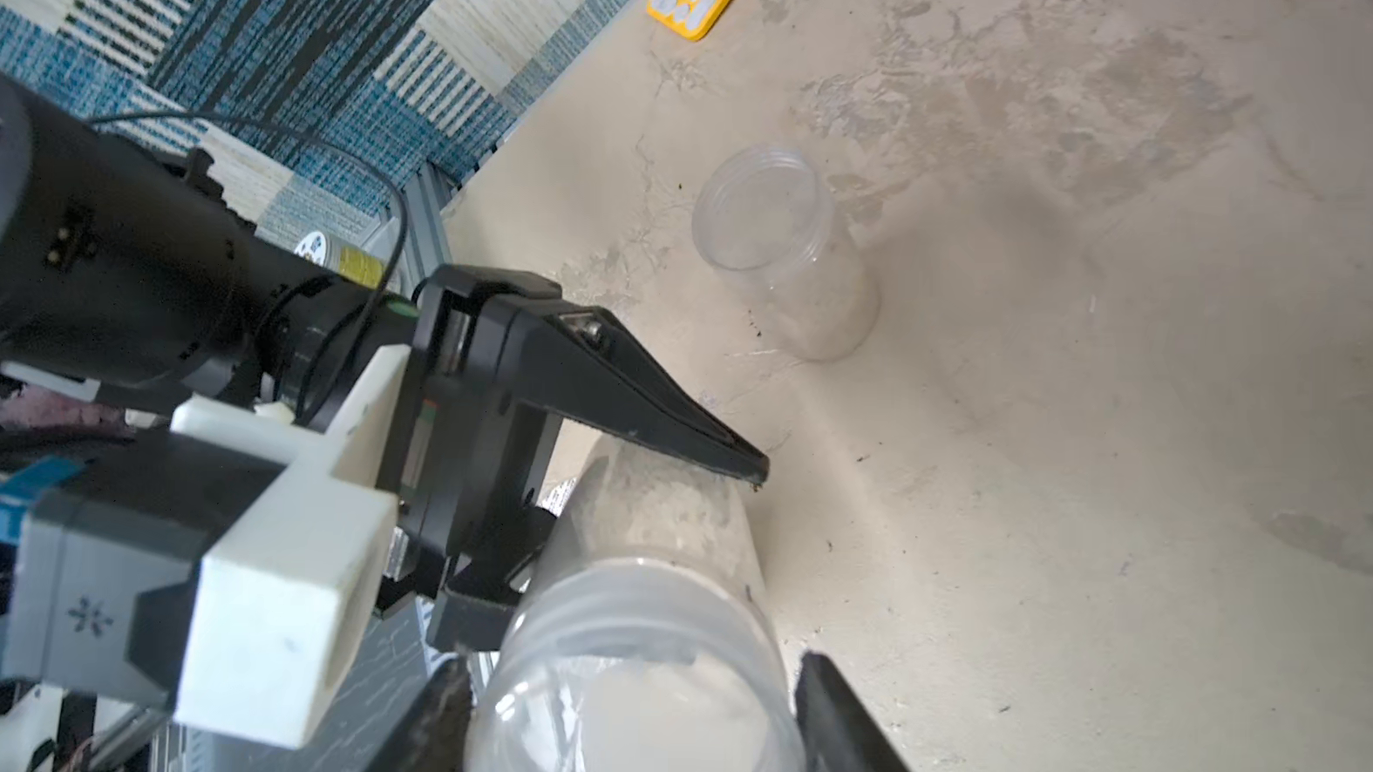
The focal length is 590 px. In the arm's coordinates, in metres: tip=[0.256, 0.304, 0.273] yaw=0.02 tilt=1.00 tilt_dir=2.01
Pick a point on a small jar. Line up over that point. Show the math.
Small jar: at (771, 234)
Spot straight below the gripper: (634, 705)
Offset right in the picture ≈ -0.009 m (measured parallel to the ground, though from here the point appears right of the landing spot)
Offset up in the picture ≈ 0.168 m
Picture right, in the arm's axes = (cos(yaw), sin(yaw)) = (cos(0.02), sin(0.02)) = (1.000, 0.020)
Picture up, in the arm's axes = (-sin(yaw), cos(yaw)) = (-0.020, 1.000)
Move = offset right * picture right + offset up * picture up = -0.009 * (1.000, 0.020) + 0.168 * (-0.020, 1.000) = (-0.012, 0.168) m
New position = tip + move = (0.256, 0.304) + (-0.012, 0.168) = (0.244, 0.472) m
Length of the move = sqrt((-0.012)^2 + 0.168^2) = 0.168 m
Lined up already (within 0.02 m)? 0.168 >= 0.02, so no
